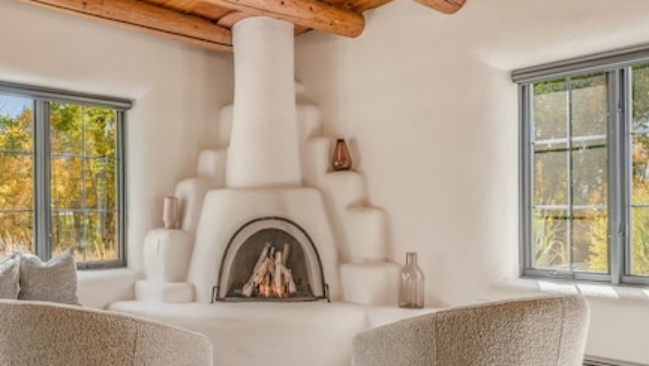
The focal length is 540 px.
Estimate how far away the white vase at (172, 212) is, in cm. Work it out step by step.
Opposite edges: (171, 195), (171, 229)
True size ≈ 28.2 cm
Size in pixels = 229 - 195 = 34 px
Distance = focal length · true size / size in pixels = 540 · 28.2 / 34 = 447.9 cm
